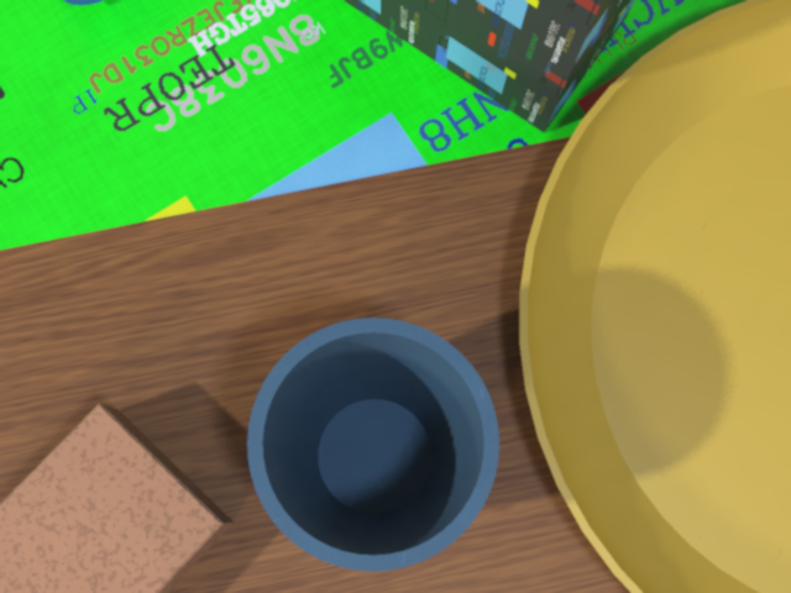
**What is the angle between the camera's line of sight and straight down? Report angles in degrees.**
11

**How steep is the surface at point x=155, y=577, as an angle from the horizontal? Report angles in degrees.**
0

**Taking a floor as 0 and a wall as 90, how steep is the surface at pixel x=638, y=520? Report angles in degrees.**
34

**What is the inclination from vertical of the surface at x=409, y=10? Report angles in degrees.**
0

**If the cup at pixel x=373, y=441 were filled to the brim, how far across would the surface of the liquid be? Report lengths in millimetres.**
61

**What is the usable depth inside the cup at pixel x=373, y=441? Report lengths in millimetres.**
79

